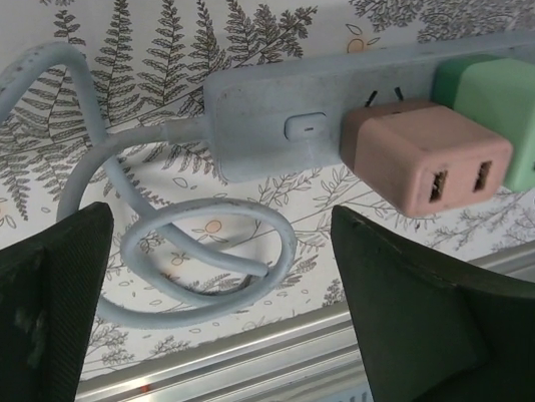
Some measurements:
If motion from the power strip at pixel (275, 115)'s position to the pink adapter at pixel (419, 153)'s position continued one more equal step, would it end up to the left or right of the pink adapter at pixel (419, 153)? Answer: right
Which side border of the image, left or right, has more space between it and the green adapter at pixel (495, 91)? Answer: left
If this photo were flipped left-to-right, would the power strip appear to the left or right of the pink adapter at pixel (419, 153)? Answer: right
If the gripper closed right now aiming at the green adapter at pixel (495, 91), on which side of the gripper, from the camera's view, would the green adapter at pixel (495, 91) be left behind, left or right? Answer: right
